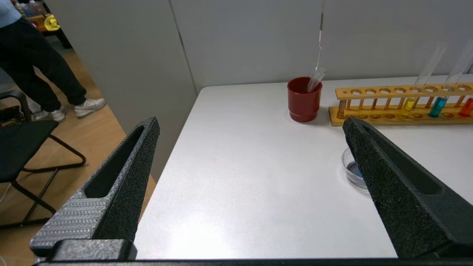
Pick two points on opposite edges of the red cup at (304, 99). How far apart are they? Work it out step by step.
Real size ≈ 11.2 cm
Endpoints: (304, 77), (304, 122)
Size in the image = 122 - 77 = 45 px
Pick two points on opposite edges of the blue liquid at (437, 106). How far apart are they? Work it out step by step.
Real size ≈ 4.6 cm
Endpoints: (432, 117), (442, 97)
Size in the image = √((442 - 432)² + (117 - 97)²) = 22 px
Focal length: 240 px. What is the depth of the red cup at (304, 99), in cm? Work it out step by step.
Depth = focal length · real size / size in the image = 240 · 11.2 / 45 = 59.7 cm
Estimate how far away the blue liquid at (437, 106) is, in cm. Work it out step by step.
Depth = focal length · real size / size in the image = 240 · 4.6 / 22 = 50.2 cm
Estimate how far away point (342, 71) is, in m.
0.714
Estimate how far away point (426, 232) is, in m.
0.068
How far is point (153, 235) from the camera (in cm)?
43.3
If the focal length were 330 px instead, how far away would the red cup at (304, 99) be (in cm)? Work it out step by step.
Depth = focal length · real size / size in the image = 330 · 11.2 / 45 = 82.1 cm
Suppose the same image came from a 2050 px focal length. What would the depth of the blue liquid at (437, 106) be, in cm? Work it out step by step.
Depth = focal length · real size / size in the image = 2050 · 4.6 / 22 = 428.6 cm
